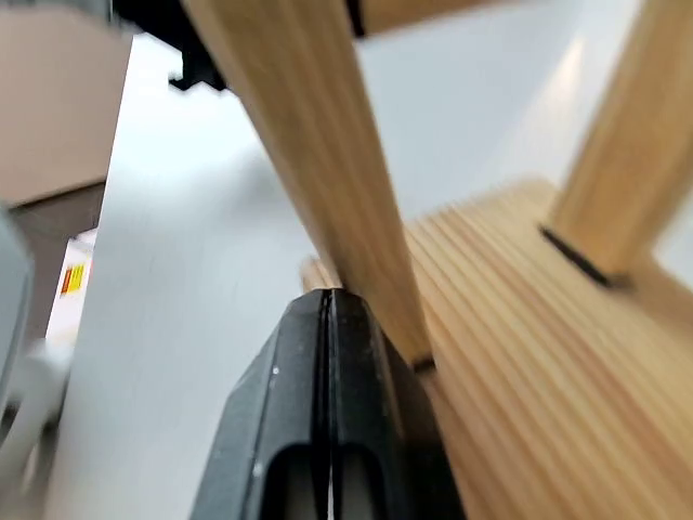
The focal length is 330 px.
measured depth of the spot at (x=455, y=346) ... 13 cm
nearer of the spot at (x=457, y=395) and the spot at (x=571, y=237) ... the spot at (x=457, y=395)
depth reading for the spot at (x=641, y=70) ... 11 cm
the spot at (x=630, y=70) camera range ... 11 cm
